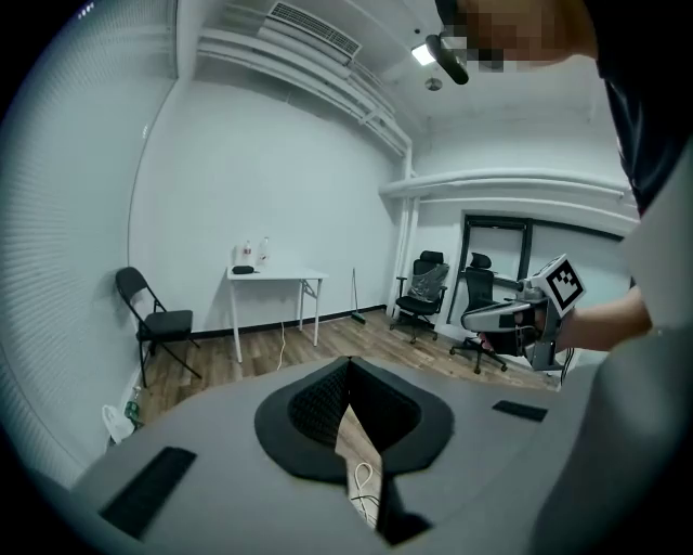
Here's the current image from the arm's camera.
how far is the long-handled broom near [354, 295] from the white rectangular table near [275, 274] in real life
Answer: 1.55 meters.
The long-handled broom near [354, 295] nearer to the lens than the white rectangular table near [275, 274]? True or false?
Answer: False.
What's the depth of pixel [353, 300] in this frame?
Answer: 2.59 meters.
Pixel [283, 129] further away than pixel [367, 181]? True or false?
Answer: False.
